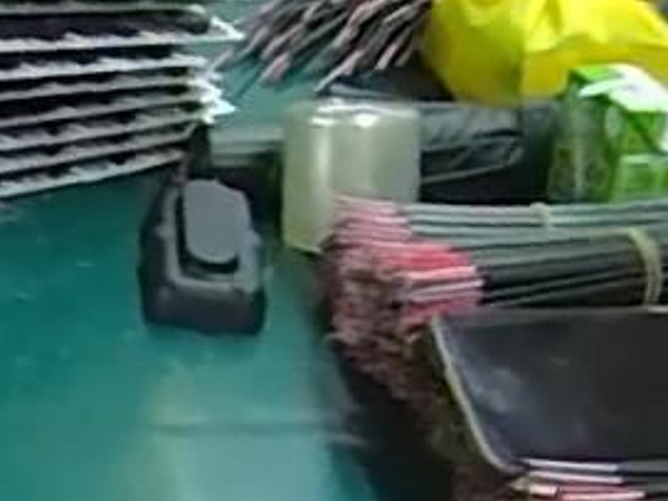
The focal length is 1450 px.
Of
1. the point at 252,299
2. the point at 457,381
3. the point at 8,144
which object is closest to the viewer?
the point at 457,381

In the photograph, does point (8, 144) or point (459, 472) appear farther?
point (8, 144)

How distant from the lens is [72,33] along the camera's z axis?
0.667 metres

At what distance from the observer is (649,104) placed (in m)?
0.659

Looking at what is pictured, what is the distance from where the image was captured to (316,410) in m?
0.569

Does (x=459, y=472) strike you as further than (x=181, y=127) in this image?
No

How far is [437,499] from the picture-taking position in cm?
52.2

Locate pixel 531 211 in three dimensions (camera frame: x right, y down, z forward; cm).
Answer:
(8.4, -1.7, 62.3)

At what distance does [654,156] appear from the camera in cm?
65.8

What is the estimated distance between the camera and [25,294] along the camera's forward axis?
628 mm

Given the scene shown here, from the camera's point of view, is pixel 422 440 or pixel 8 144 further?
pixel 8 144

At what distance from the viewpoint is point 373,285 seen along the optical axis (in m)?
0.551

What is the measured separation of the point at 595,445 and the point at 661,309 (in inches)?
3.04

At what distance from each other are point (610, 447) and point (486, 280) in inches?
3.18

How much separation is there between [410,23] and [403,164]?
0.200 metres

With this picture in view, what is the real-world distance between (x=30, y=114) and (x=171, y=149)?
91mm

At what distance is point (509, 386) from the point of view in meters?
0.504

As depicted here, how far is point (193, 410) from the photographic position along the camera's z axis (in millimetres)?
563

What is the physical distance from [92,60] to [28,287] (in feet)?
0.389

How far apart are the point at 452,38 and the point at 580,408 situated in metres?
0.350

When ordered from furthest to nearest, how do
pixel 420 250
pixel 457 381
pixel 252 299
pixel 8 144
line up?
pixel 8 144, pixel 252 299, pixel 420 250, pixel 457 381

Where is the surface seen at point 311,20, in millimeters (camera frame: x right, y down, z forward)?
(-14, -144, 911)

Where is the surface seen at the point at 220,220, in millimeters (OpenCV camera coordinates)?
(-51, -13, 648)
